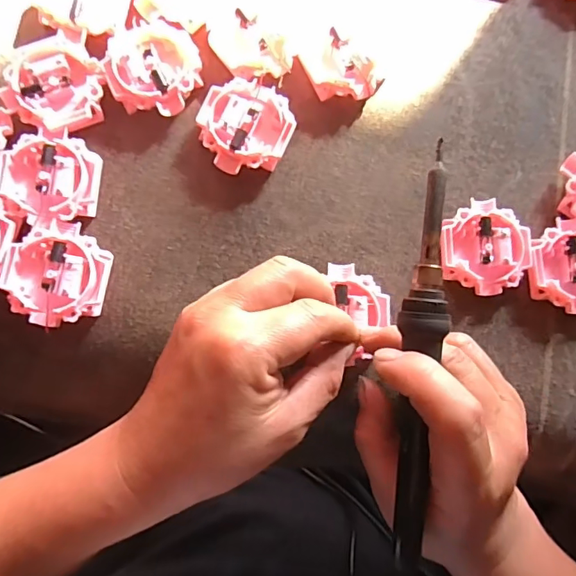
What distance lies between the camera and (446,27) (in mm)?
308

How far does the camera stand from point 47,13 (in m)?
0.288

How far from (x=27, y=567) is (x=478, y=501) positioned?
0.205 m

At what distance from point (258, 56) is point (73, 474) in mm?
247

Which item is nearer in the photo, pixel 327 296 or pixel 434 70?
pixel 327 296

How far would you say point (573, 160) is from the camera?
29.0 centimetres

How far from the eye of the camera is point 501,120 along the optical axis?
30.2cm

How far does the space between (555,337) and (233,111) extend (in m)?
0.231

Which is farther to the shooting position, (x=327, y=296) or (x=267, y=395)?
(x=327, y=296)

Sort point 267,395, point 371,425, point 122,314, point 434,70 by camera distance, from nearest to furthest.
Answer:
point 267,395 < point 371,425 < point 122,314 < point 434,70

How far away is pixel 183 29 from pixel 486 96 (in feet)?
0.627

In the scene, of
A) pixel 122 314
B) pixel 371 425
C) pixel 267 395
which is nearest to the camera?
pixel 267 395

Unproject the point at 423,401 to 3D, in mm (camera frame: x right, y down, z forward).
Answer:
(53, 44, 184)

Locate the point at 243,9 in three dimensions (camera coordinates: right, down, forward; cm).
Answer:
(-2.5, -16.3, 28.9)

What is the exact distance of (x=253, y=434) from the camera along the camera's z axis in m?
0.206

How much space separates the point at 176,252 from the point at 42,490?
13.5cm

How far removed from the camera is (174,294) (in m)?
0.276

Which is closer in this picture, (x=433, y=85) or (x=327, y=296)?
(x=327, y=296)

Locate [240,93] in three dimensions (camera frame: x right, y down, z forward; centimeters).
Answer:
(-2.6, -11.1, 28.1)

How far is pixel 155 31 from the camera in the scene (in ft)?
0.945

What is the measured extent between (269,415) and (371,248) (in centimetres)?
12.3

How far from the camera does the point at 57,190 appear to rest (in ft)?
0.883

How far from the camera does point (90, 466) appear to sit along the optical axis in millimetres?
224
